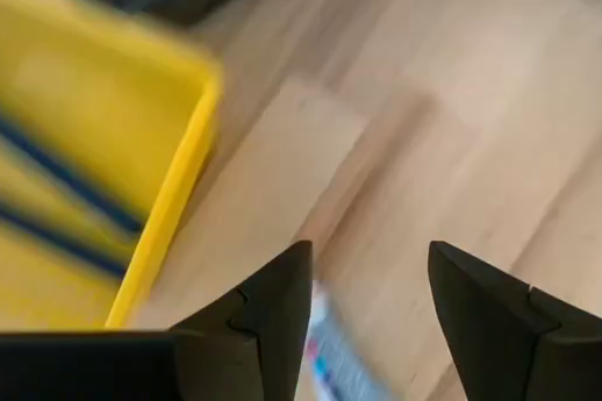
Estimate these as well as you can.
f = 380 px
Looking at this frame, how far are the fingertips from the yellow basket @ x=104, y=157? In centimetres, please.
13.0
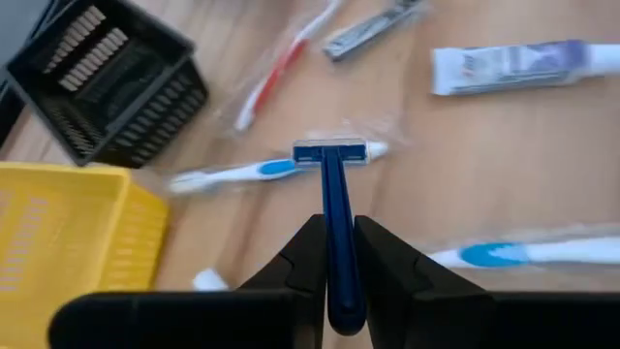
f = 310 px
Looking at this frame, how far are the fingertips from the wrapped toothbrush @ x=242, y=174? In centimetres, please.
13.0
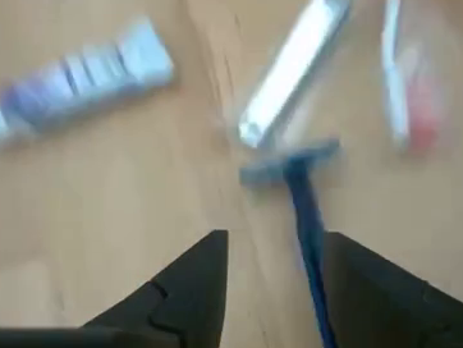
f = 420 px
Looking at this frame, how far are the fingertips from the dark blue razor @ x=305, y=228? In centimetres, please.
5.0
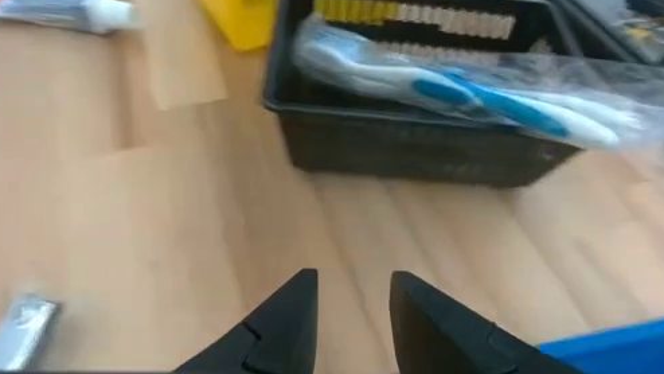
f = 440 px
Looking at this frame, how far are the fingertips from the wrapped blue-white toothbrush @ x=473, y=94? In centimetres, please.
12.0
